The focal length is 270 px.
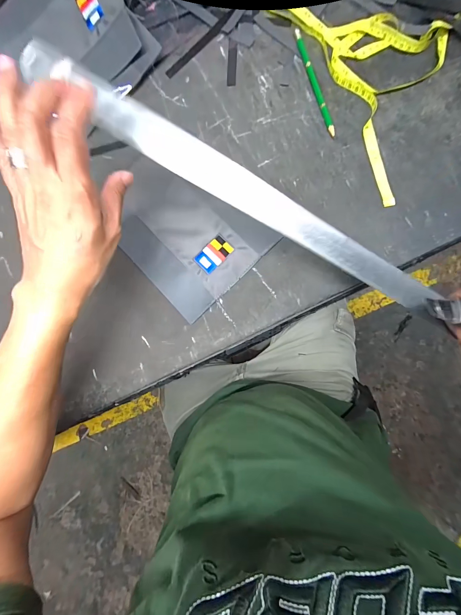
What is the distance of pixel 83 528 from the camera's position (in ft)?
4.090

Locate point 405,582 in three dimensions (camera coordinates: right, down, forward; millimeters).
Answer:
(116, 182, 181)

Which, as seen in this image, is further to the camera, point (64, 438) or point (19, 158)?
point (64, 438)

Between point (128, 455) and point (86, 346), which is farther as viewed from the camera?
point (128, 455)

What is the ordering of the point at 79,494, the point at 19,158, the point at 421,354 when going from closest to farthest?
the point at 19,158, the point at 421,354, the point at 79,494

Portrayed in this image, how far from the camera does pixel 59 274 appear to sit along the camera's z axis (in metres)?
0.229

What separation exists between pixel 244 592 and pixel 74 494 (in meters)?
1.453

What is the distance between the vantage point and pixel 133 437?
1.221 meters

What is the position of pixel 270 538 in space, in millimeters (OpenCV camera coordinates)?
(34, 193, 228)

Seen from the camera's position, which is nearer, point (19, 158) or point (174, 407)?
point (19, 158)

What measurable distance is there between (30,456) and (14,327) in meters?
0.128

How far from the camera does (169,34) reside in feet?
1.355

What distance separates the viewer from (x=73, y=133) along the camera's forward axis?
196 mm

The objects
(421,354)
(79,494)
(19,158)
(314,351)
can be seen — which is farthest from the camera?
(79,494)

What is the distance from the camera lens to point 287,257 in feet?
1.173

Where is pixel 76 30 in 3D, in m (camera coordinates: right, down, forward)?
(-0.227, -0.407, 0.402)

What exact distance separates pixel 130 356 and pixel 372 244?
1.140 ft

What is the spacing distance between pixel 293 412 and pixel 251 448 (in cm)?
7.4

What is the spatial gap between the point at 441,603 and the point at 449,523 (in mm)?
1322

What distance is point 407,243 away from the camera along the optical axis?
34.4 centimetres

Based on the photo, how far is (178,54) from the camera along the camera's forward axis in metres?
0.410

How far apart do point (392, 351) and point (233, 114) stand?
44.40 inches

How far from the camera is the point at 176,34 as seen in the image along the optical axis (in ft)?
1.355
